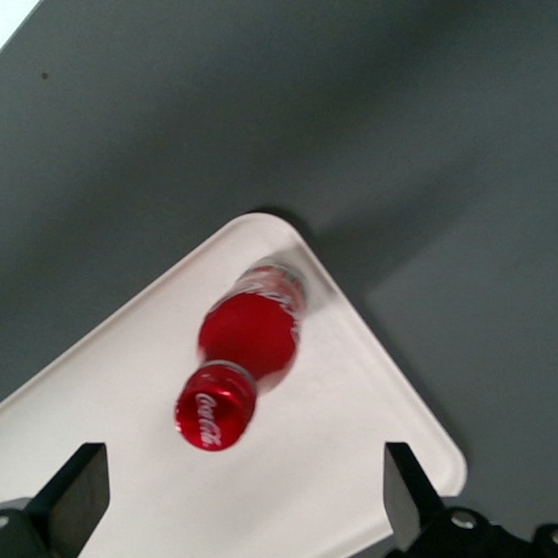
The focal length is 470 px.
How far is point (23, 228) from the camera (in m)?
0.34
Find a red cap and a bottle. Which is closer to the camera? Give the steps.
Red cap: at (217, 400), depth ≈ 17.8 cm
Bottle: at (249, 332), depth ≈ 21.8 cm
Compare the depths: 17.8 < 21.8
Closer: red cap
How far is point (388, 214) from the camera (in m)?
0.31
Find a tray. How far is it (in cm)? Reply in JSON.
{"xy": [279, 506], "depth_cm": 37.1}
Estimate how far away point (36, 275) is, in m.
0.35
